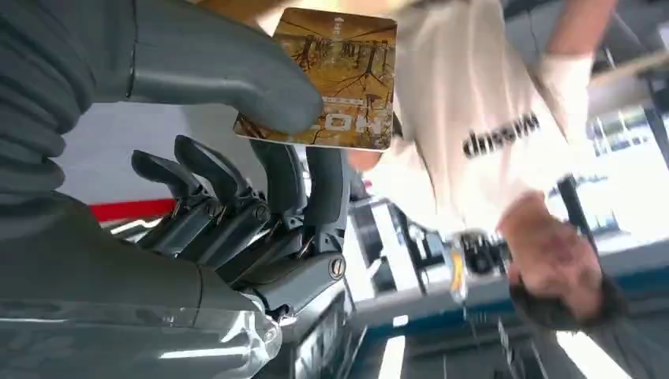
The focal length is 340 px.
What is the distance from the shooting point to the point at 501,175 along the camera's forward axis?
66.8cm

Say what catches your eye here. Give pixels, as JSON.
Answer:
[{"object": "gold card", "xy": [327, 78]}]

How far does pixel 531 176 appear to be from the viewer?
0.67 metres

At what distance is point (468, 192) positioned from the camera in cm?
68.0

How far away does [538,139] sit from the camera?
2.122ft
